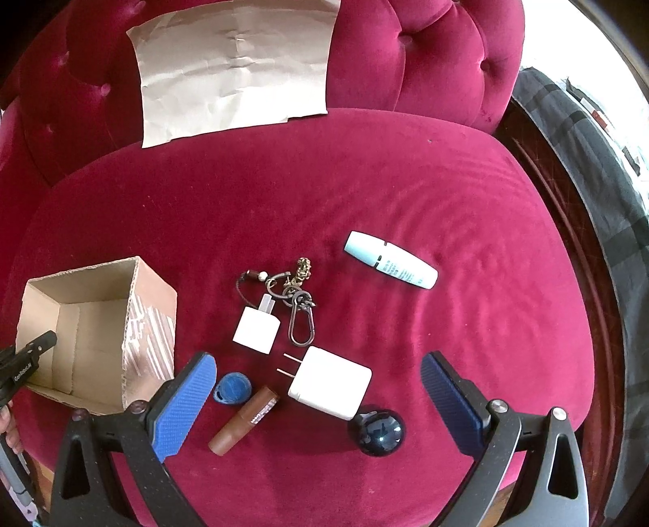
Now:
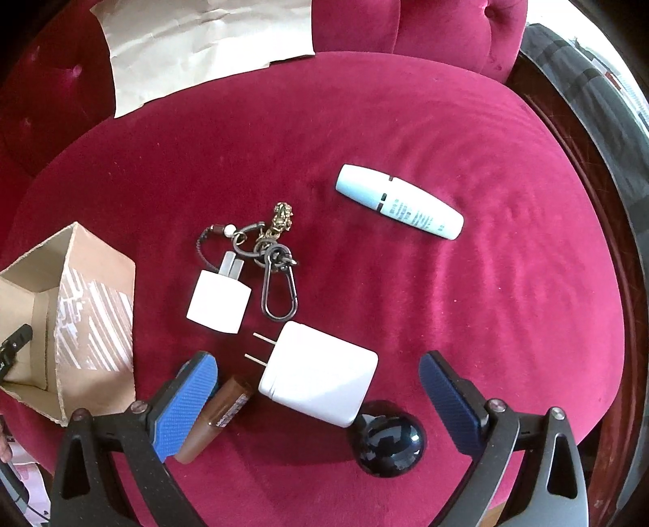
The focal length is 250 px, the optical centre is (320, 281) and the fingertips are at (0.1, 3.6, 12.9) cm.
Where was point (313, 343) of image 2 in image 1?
[328, 361]
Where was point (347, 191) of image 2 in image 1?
[352, 252]
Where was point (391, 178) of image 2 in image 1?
[385, 243]
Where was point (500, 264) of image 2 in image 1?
[467, 306]
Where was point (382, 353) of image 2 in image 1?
[375, 371]
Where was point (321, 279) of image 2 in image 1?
[332, 316]
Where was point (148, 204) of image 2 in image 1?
[185, 242]
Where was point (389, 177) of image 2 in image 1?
[384, 243]
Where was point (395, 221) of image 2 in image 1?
[387, 275]
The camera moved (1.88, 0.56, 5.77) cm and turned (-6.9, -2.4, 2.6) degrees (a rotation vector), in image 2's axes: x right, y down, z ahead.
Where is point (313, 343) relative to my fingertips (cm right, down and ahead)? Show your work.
In image 1: (328, 361)
Lens distortion: small
Corrected for the turn = (328, 361) rotated by (6.9, 2.4, -2.6) degrees = (341, 328)
Disparity in x = 341 - 313 = 28 px
Pixels from centre = 341 - 320 = 21 px
Depth = (focal length * move right - pixels from centre * move ahead) / disparity = (250 * 1.88 - 21 * 5.77) / 28 = (470 - 121.17) / 28 = 348.83 / 28 = 12.5 cm
Right of the camera = (x - centre x) * depth / focal length = (313 - 320) * 12.5 / 250 = -0.3 cm
Down from the camera = (y - centre y) * depth / focal length = (343 - 281) * 12.5 / 250 = 3.1 cm
Offset = (right, down, depth) - fingertips = (-0.3, 3.1, 12.5) - (0.1, 3.6, 12.9) = (-0.4, -0.5, -0.4) cm
Is that point where the fingertips would close? yes
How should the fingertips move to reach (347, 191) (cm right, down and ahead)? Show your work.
In image 1: (352, 252)
Lens distortion: too large to triangulate
Depth by eye ≈ 15.6 cm
Right of the camera ≈ 1.8 cm
Down from the camera ≈ -5.9 cm
Offset = (right, down, depth) - fingertips = (1.8, -5.9, 15.6) - (0.1, 3.6, 12.9) = (1.7, -9.5, 2.7) cm
Is that point where the fingertips would close? no
